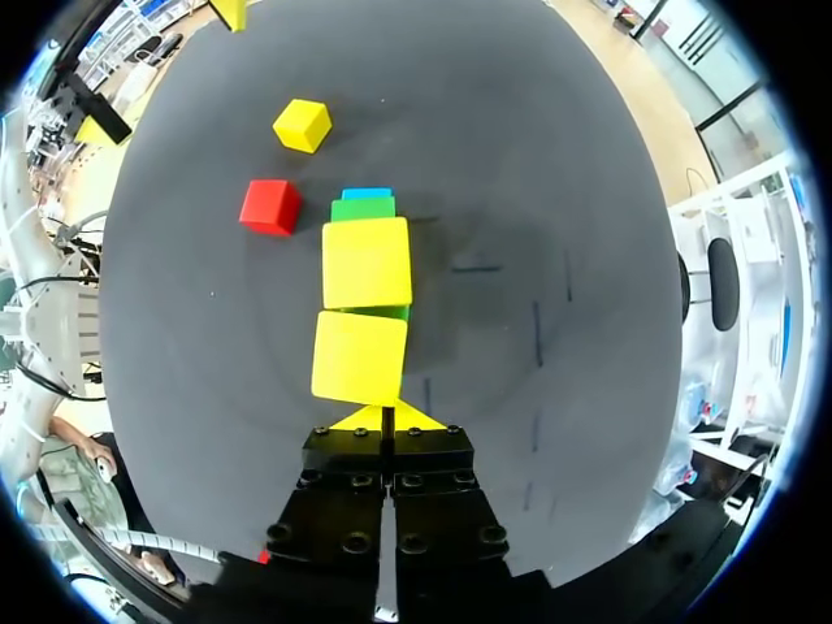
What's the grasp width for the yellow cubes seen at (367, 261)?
Around 30 millimetres.
